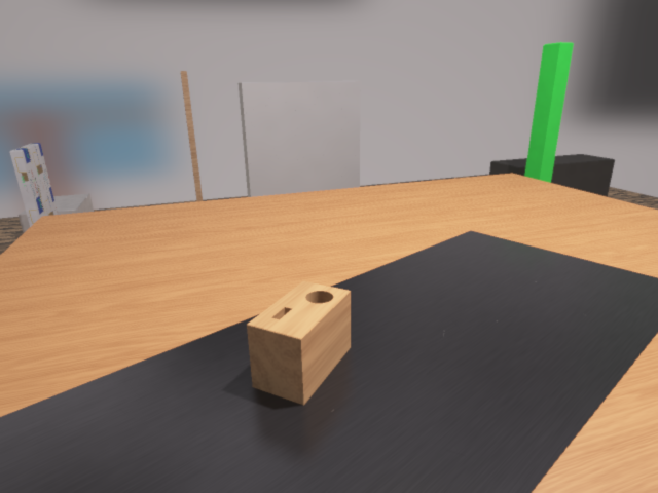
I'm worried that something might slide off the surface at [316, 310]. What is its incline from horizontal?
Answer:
Approx. 0 deg
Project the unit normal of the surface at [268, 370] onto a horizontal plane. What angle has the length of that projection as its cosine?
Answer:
Approx. 0 deg
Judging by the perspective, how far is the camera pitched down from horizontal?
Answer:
Approx. 20 deg
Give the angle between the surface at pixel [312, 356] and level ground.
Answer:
Approx. 90 deg
